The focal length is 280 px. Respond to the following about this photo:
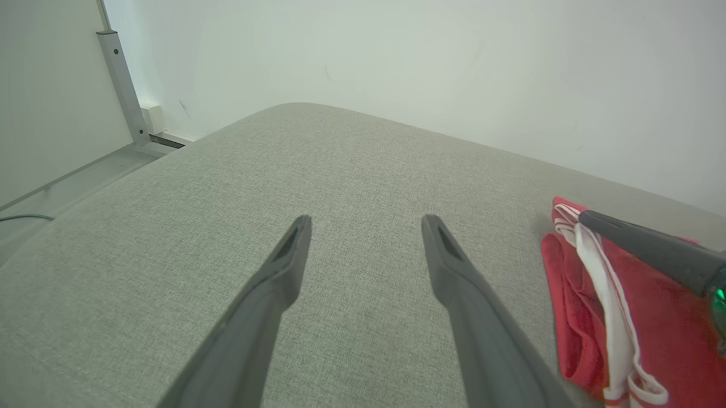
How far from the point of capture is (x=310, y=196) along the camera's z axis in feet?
0.885

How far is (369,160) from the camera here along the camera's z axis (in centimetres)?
33.6

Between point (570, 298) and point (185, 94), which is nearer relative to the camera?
point (570, 298)

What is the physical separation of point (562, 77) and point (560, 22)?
0.322ft

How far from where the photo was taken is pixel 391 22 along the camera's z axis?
552 millimetres

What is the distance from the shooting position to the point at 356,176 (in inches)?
11.94

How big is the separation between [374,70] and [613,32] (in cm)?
44.9

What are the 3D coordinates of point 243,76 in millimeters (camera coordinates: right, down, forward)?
(-316, -368, 707)

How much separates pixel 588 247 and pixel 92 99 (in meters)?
1.025

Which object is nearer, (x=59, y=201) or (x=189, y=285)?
(x=189, y=285)

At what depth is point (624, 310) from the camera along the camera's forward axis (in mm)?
172

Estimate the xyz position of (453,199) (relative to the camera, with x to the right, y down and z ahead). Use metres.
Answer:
(0.096, -0.018, 0.292)

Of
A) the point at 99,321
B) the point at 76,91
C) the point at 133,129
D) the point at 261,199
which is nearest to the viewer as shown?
the point at 99,321

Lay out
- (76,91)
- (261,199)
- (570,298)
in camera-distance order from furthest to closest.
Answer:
1. (76,91)
2. (261,199)
3. (570,298)

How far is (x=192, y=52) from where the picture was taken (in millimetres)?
710

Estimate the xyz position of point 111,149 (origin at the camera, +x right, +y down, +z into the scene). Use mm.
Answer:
(-711, -187, 736)

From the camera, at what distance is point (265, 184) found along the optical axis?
0.280 m

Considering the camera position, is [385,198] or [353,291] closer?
[353,291]

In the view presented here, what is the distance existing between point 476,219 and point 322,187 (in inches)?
6.22

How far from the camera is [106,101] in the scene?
0.688 metres

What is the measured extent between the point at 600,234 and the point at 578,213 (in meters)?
0.033

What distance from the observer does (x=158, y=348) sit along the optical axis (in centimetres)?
16.1

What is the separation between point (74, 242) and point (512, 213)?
0.402 metres
